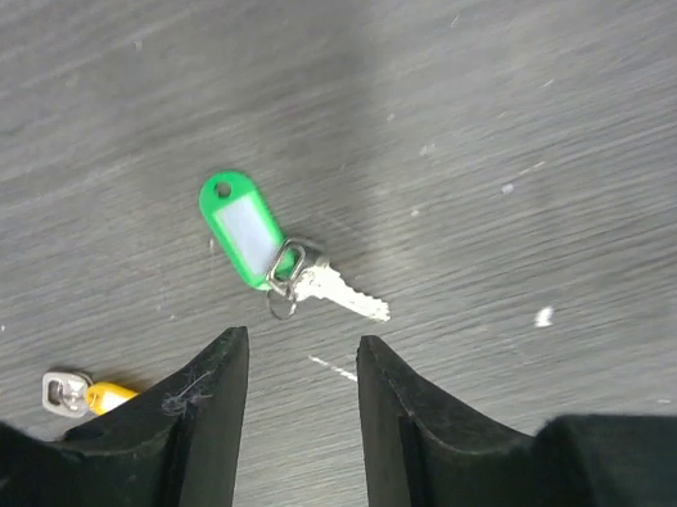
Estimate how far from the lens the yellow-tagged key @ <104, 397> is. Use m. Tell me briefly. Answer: The range from the camera to the yellow-tagged key @ <104, 397> is 0.212 meters.
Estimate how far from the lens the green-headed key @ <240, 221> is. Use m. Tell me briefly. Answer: The range from the camera to the green-headed key @ <240, 221> is 0.186 meters.
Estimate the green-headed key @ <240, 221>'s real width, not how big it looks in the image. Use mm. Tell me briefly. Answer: The green-headed key @ <240, 221> measures 22 millimeters across.
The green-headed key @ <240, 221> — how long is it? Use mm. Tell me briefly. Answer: From one end to the other, the green-headed key @ <240, 221> is roughly 40 millimeters.
